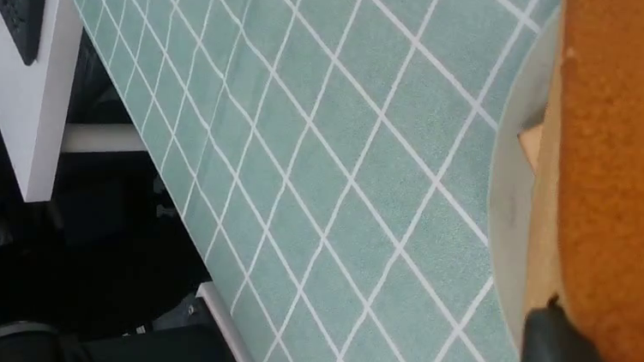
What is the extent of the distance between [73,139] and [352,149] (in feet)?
2.641

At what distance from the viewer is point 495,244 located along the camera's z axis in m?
0.295

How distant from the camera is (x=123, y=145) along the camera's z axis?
1.162 meters

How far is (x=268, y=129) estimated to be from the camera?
46.7 cm

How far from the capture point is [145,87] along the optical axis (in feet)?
2.085

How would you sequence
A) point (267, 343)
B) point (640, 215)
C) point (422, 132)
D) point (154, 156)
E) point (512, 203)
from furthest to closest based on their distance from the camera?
point (154, 156), point (267, 343), point (422, 132), point (512, 203), point (640, 215)

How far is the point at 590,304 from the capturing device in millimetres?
90

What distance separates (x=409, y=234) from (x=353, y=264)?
1.89 inches

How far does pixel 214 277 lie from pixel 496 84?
28.4cm

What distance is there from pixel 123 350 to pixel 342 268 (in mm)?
176

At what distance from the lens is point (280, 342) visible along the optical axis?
0.460m

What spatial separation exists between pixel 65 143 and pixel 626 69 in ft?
3.512

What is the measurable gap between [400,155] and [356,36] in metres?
0.069

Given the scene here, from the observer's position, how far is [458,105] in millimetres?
331

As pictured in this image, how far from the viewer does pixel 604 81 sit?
0.103 meters

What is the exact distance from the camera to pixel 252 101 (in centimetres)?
48.2

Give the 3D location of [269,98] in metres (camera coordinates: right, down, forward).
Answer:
(-0.031, -0.050, 0.466)

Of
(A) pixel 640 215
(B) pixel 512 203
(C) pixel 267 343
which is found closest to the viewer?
(A) pixel 640 215

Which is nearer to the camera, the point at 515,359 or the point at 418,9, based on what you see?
the point at 515,359

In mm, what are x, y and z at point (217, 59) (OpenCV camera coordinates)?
(-71, -82, 524)

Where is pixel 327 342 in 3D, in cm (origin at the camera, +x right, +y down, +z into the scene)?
(0.3, 8.7, 41.9)

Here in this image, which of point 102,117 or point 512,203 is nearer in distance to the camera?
point 512,203
